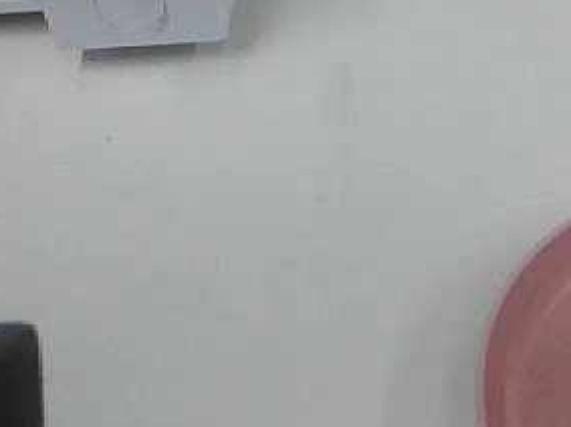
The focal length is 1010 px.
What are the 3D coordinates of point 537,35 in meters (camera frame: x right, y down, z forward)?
(0.131, -0.093, 0.513)

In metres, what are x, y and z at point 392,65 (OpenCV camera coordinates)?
(0.055, -0.076, 0.512)

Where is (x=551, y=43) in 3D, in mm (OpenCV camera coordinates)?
(137, -88, 508)

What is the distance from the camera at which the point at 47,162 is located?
0.500 metres

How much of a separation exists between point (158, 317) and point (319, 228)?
3.15 inches

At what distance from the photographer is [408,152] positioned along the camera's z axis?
47.4 centimetres

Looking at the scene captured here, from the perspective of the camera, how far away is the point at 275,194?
469mm

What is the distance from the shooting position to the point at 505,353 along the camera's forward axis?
1.271 feet

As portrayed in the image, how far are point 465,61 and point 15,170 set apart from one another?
230 millimetres

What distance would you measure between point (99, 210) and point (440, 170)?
16.0 centimetres

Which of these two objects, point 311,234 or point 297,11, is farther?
point 297,11

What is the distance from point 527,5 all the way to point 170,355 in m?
0.266

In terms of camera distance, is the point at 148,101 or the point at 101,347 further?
the point at 148,101

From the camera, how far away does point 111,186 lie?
485 mm

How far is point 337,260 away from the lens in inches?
17.35

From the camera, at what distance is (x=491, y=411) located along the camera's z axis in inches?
14.50

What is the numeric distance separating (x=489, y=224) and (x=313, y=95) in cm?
11.8

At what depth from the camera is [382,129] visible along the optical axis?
1.594 feet

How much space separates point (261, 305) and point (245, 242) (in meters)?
0.035

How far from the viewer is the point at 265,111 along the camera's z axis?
503 millimetres

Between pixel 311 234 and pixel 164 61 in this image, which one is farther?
pixel 164 61
